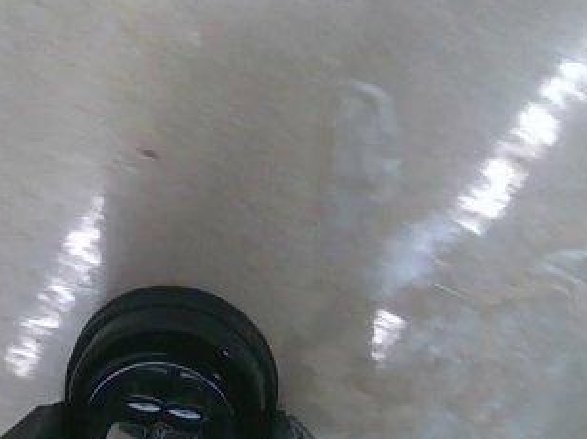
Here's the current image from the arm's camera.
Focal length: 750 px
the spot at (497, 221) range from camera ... 14.1 centimeters.
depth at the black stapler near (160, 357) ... 12.8 centimeters.
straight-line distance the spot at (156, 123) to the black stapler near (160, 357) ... 4.2 centimeters.
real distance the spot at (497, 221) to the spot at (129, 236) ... 6.8 centimeters.
